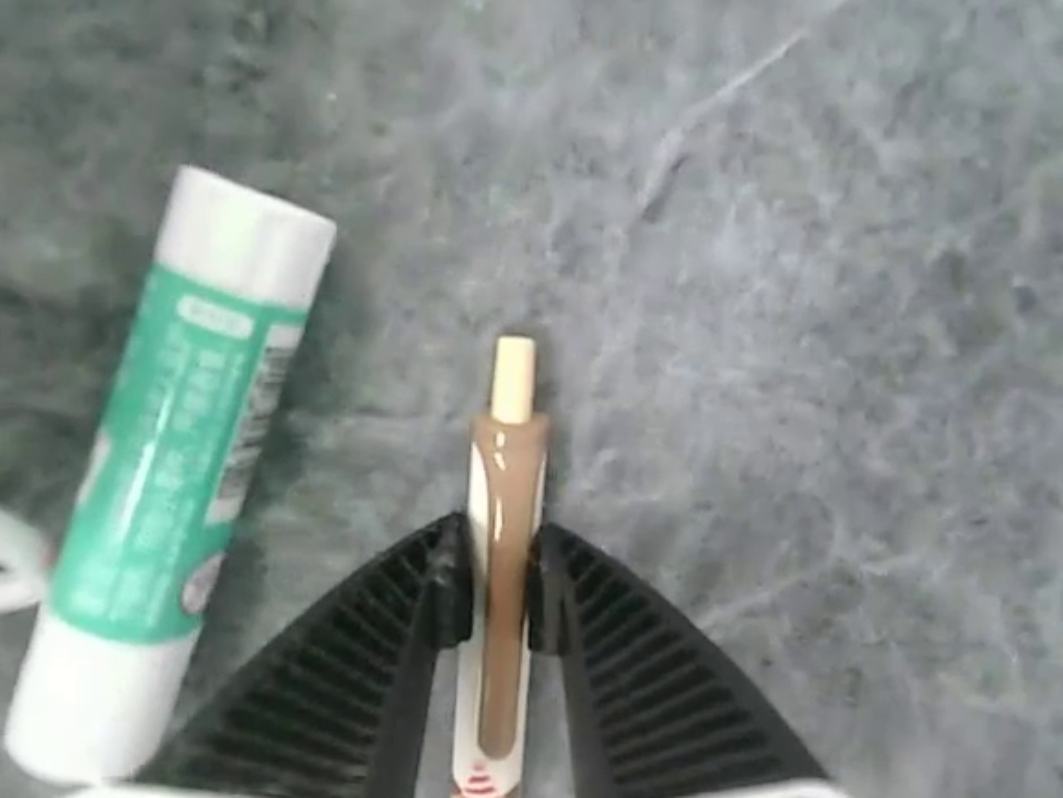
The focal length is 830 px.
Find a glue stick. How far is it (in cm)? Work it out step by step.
Pixel: (166, 467)
Opposite edges: (73, 782), (259, 194)
Size in the image = √((259 − 73)² + (782 − 194)²) = 617 px
True size ≈ 8.1 cm
Distance from the camera = focal length × true size / size in the image = 830 × 8.1 / 617 = 10.9 cm
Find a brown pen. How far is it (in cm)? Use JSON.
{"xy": [502, 523], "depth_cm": 11.5}
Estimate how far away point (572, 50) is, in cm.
11.8
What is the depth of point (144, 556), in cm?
10.5
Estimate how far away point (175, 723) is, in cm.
12.6
